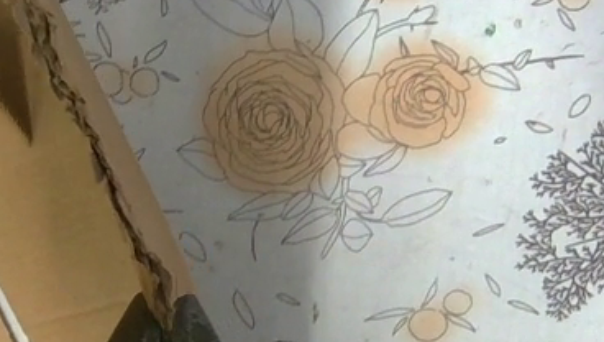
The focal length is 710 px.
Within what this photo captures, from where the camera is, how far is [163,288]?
0.450 ft

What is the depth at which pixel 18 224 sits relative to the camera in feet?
0.678

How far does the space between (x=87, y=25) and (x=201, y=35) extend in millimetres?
32

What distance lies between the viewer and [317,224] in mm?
212

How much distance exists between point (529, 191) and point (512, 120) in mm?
21

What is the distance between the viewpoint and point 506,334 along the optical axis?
0.225 meters

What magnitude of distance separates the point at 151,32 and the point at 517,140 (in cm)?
10.8

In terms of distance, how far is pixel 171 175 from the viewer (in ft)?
0.667

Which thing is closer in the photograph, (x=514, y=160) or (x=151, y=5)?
(x=151, y=5)

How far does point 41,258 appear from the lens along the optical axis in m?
0.210

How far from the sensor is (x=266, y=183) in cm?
20.8

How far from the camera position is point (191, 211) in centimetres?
20.6

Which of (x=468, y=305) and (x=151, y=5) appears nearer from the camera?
(x=151, y=5)

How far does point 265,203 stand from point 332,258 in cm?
2.6

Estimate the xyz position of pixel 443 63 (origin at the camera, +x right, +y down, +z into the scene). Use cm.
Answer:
(3.8, -2.9, 21.0)

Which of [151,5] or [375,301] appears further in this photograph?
[375,301]

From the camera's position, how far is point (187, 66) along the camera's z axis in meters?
0.199

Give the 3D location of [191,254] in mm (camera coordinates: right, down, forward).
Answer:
(-33, 25, 208)

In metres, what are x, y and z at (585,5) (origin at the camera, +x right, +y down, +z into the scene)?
(0.075, -0.044, 0.213)

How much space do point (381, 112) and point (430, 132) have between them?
0.60 inches
